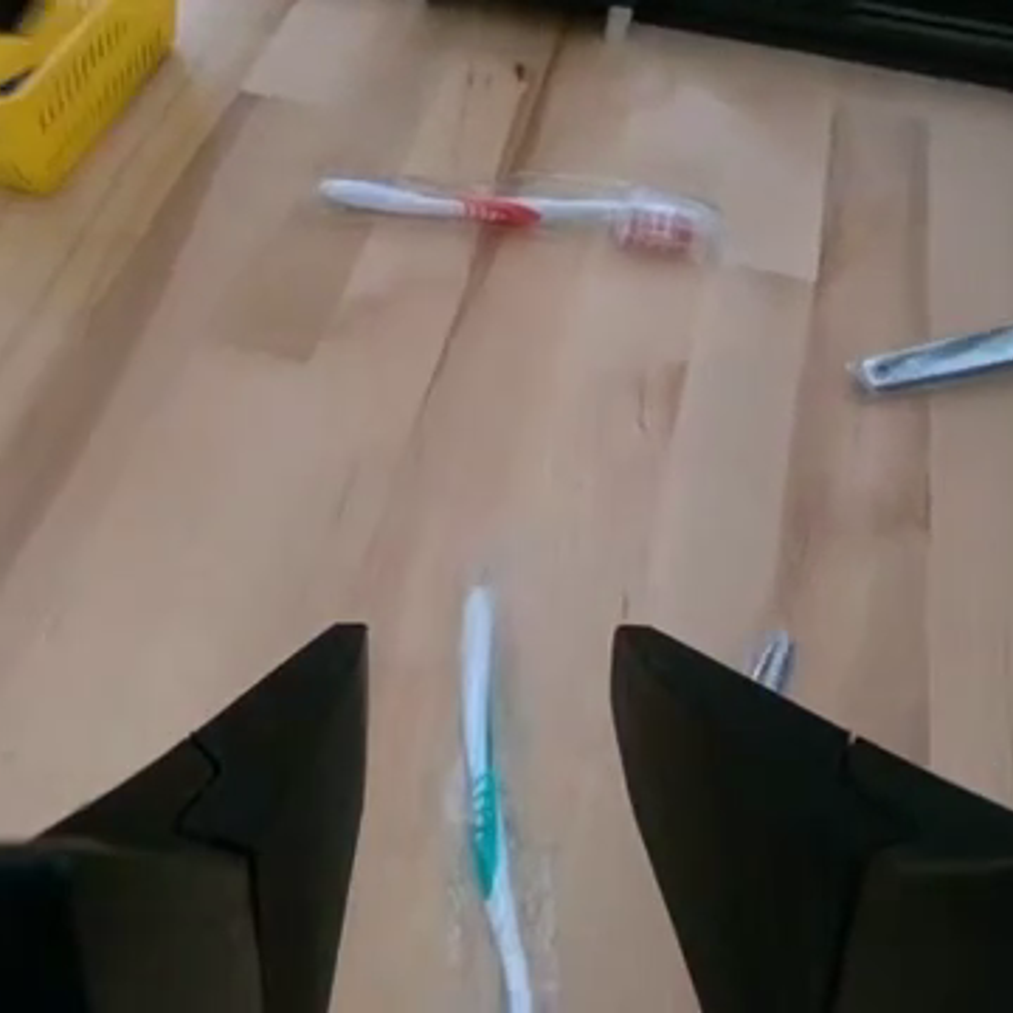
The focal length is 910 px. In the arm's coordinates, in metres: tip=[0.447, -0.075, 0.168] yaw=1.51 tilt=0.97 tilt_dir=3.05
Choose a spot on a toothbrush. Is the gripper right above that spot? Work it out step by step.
Toothbrush: pixel (659, 223)
Where the gripper would land: (422, 947)
Error right in the picture ≈ 0.102 m
Error up in the picture ≈ 0.279 m
Picture right, in the arm's axes = (cos(yaw), sin(yaw)) = (cos(1.51), sin(1.51)) = (0.061, 0.998)
Picture up, in the arm's axes = (-sin(yaw), cos(yaw)) = (-0.998, 0.061)
Move = error right × picture right + error up × picture up = 0.102 × (0.061, 0.998) + 0.279 × (-0.998, 0.061) = (-0.272, 0.119) m
New position = tip + move = (0.447, -0.075) + (-0.272, 0.119) = (0.175, 0.044) m
Distance to move = √((-0.272)² + 0.119²) = 0.297 m
Lined up (within 0.02 m)? 0.297 ≥ 0.02, so no
